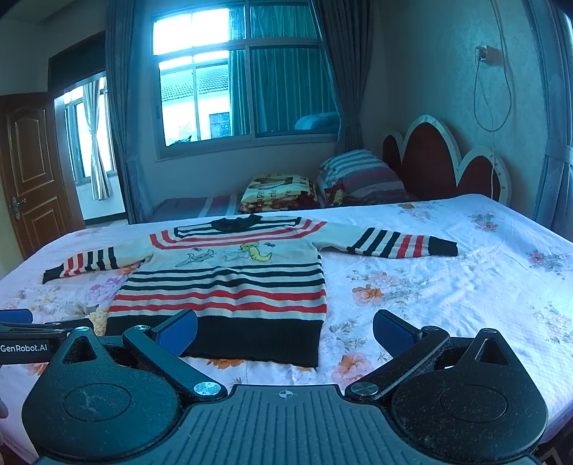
**Question:** Point 279,134 or point 380,279, farther from camera? Answer in a sentence.
**Answer:** Comparing point 279,134 with point 380,279, the object at greater depth is point 279,134.

**Question:** Point 179,34 or point 450,239, farther from camera? Answer in a sentence.
**Answer:** Comparing point 179,34 with point 450,239, the object at greater depth is point 179,34.

**Question:** Point 88,100 or point 348,183, farther from camera? Answer in a sentence.
**Answer:** Comparing point 88,100 with point 348,183, the object at greater depth is point 88,100.

**Question:** distance point 179,34 and point 277,334
(Unit: m) Answer in a sentence.
**Answer:** The straight-line distance between point 179,34 and point 277,334 is 2.57 metres.

**Question:** How far does the camera sit from point 277,334? (Unit: m) Answer in a sentence.
**Answer:** The camera sees point 277,334 at a depth of 0.38 metres.

**Question:** Taking depth into account, what's the distance between point 450,239 and point 380,279? (Unit: m) Answer in a sentence.
**Answer:** The distance separating point 450,239 and point 380,279 is roughly 0.30 metres.

